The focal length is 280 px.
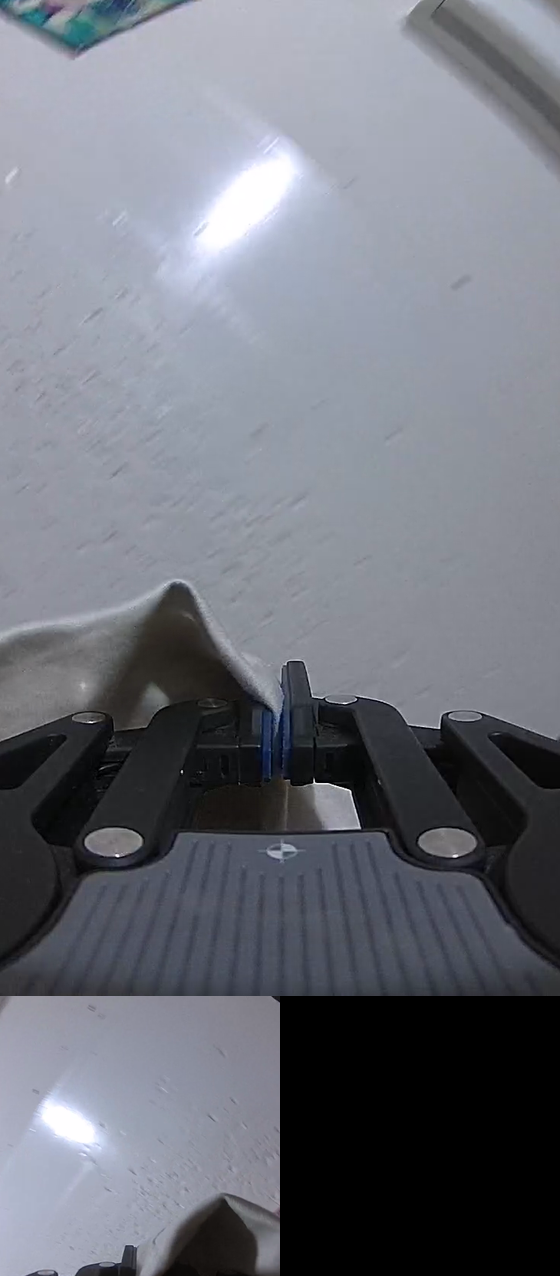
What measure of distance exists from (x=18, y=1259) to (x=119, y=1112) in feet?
2.872

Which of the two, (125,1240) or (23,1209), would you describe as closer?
(125,1240)

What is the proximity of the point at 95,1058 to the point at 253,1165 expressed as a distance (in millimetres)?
635

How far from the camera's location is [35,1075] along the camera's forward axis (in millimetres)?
1077

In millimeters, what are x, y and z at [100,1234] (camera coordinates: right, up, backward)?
(-144, -357, -970)

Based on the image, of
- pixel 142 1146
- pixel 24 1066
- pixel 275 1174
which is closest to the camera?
pixel 275 1174

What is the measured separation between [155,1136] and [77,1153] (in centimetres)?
30.5

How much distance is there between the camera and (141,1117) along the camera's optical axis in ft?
2.936

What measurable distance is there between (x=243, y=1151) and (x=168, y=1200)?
278mm

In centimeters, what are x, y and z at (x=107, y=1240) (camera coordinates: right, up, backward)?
(-11.9, -37.3, -96.0)

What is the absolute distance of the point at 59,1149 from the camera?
103.3 centimetres

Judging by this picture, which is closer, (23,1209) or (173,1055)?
(173,1055)

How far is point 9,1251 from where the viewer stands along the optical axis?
46.71 inches

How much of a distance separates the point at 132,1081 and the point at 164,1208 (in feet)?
1.390

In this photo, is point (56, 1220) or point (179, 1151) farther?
point (56, 1220)

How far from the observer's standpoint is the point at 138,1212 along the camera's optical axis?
2.968ft

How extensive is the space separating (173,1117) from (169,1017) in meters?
0.331

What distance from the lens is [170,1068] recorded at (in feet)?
2.807

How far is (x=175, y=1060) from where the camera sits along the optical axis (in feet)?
2.779

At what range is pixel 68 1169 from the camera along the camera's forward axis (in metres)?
1.018

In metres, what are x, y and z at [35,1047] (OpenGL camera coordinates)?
(-0.433, 0.384, -1.079)

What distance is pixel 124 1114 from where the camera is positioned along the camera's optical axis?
3.017ft

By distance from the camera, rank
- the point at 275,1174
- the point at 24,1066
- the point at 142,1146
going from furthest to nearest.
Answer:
the point at 24,1066 > the point at 142,1146 > the point at 275,1174
